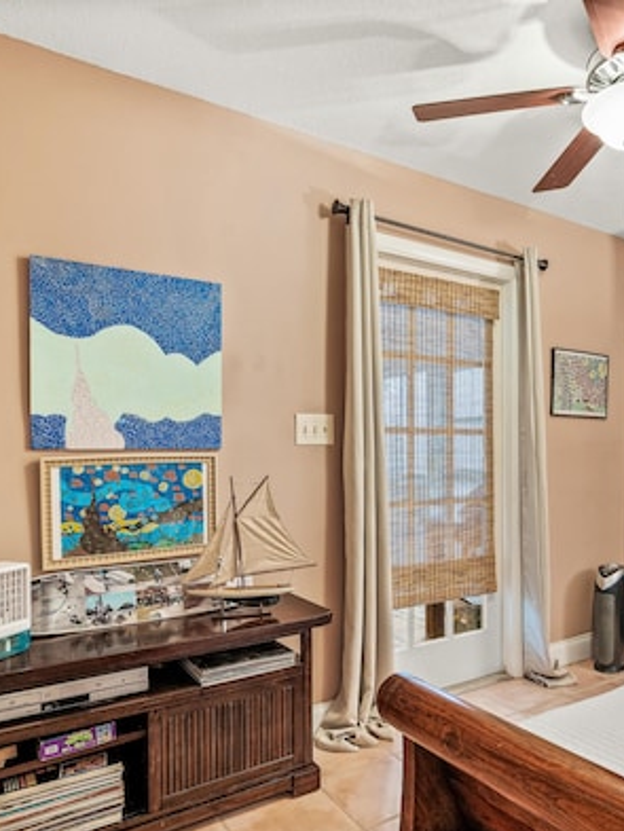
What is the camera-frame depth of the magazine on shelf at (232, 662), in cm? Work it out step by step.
Opposite edges: (187, 675), (296, 652)
Actual span across the line of sight ≈ 37.6 cm
Apparent span = √((296 − 187)² + (675 − 652)²) = 111 px
Focal length ≈ 600 px
Distance = focal length × actual span ÷ apparent span = 600 × 37.6 ÷ 111 = 203.2 cm
